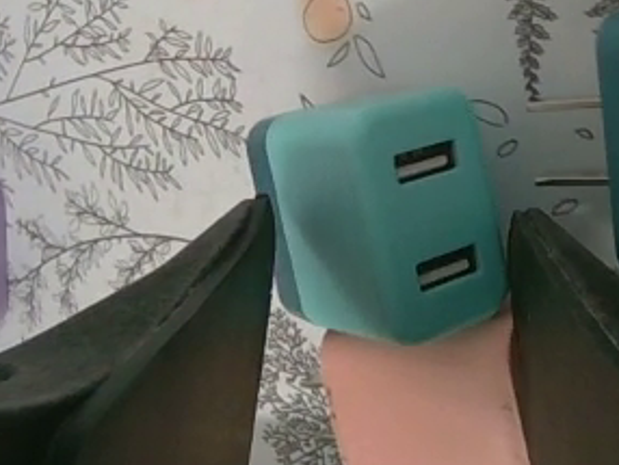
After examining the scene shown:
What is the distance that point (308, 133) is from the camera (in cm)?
14.1

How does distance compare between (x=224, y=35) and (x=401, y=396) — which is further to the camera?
(x=224, y=35)

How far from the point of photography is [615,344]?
85 mm

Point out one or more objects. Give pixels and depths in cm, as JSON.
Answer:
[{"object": "teal plug", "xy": [377, 210], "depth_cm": 13.3}, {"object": "pink plug", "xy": [429, 457], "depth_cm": 15.7}]

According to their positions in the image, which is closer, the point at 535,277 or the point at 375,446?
the point at 535,277

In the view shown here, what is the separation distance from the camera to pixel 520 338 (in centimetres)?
13.3

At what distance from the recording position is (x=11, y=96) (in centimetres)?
25.4

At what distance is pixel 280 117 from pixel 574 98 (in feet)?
0.175

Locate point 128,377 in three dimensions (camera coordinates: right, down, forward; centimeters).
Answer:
(-1.6, 1.2, 7.9)

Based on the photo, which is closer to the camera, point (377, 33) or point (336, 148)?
point (336, 148)

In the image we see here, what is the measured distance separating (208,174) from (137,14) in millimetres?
44

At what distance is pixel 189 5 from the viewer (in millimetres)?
201

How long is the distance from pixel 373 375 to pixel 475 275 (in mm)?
31

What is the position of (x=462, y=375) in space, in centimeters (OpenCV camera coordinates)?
(2.6, 2.4, 14.8)

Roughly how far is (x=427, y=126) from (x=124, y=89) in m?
0.112

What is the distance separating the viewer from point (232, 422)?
117 mm

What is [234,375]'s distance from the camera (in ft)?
0.386

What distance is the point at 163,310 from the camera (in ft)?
0.327
